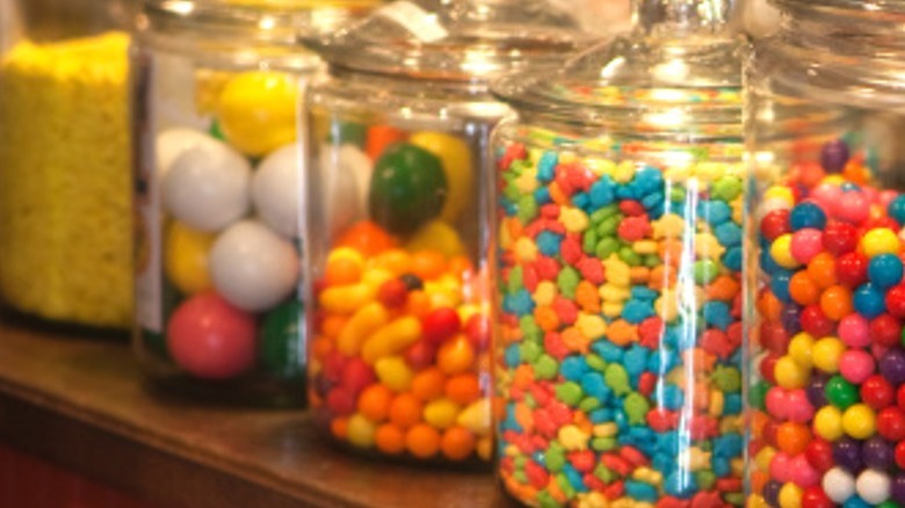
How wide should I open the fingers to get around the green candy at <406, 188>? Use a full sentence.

To fit around the green candy at <406, 188>, the fingers should spread 2.5cm.

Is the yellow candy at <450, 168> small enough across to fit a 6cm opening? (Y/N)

Y

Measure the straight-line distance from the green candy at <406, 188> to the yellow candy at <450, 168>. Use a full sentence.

The vector from the green candy at <406, 188> to the yellow candy at <450, 168> has a length of 1.3cm.

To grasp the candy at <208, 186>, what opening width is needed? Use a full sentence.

Edge to edge, the candy at <208, 186> spans 2.5cm.

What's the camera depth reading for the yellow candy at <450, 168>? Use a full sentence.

The distance from the camera to the yellow candy at <450, 168> is 82.2cm.

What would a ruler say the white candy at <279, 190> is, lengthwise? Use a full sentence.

Tip to tip, the white candy at <279, 190> measures about 2.5cm.

